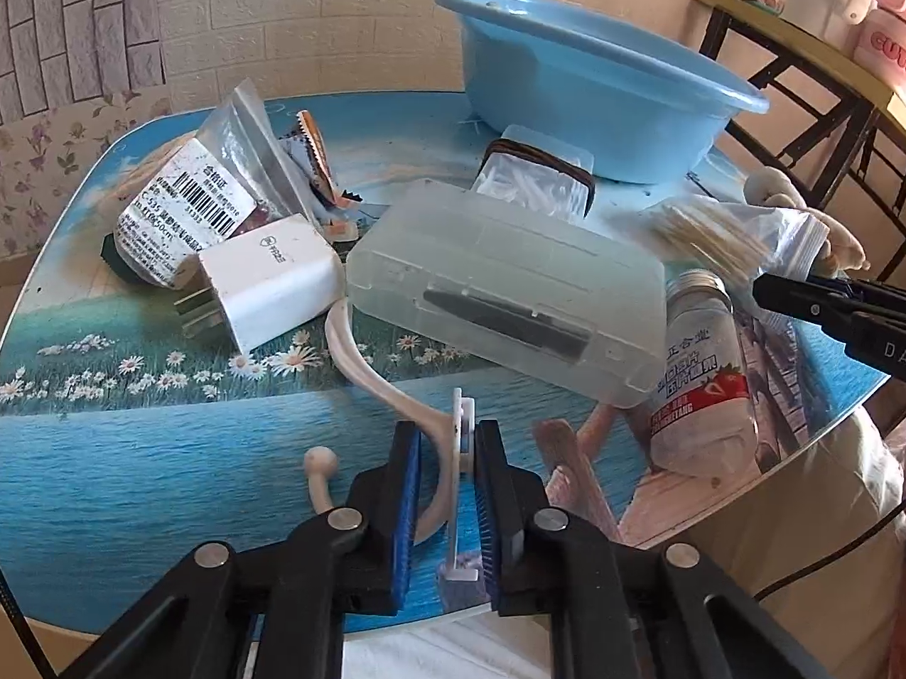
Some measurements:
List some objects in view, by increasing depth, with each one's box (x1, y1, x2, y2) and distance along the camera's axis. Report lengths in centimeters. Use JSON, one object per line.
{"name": "clear plastic bottle", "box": [650, 269, 758, 477], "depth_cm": 11.4}
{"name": "white power adapter", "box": [198, 215, 345, 354], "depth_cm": 13.3}
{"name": "small clear plastic box", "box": [346, 180, 666, 408], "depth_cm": 13.5}
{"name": "plastic bag with label", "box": [114, 80, 319, 289], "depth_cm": 14.7}

